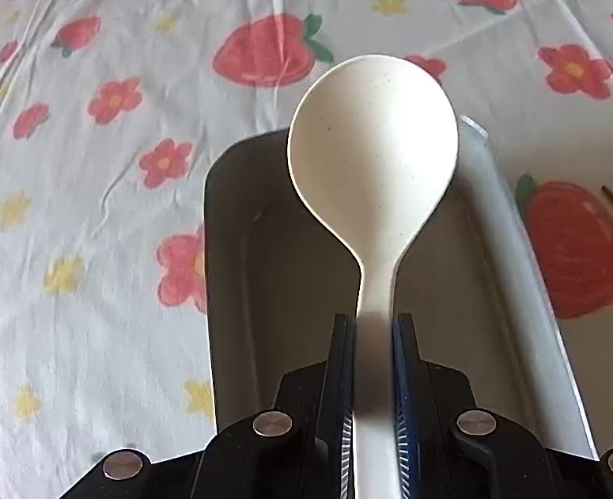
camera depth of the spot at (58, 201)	28 centimetres
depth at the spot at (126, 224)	26 centimetres
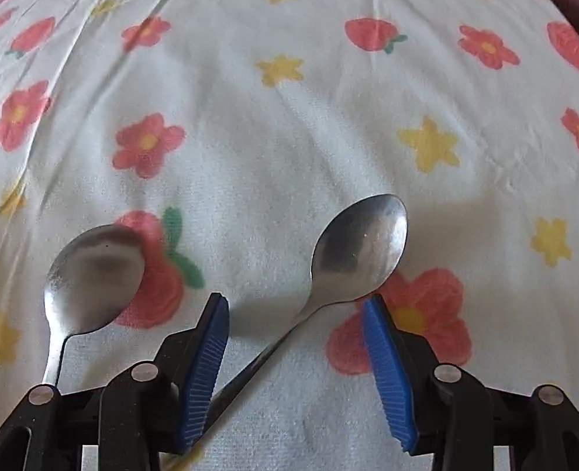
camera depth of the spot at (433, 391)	7 centimetres
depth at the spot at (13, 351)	12 centimetres
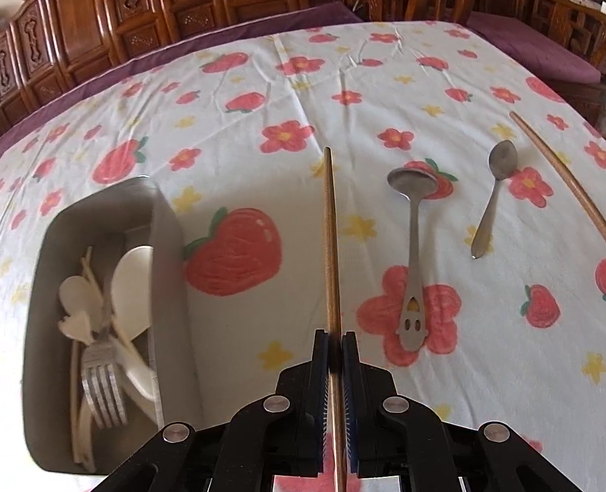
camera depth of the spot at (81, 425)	16 centimetres
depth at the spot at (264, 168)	29 centimetres
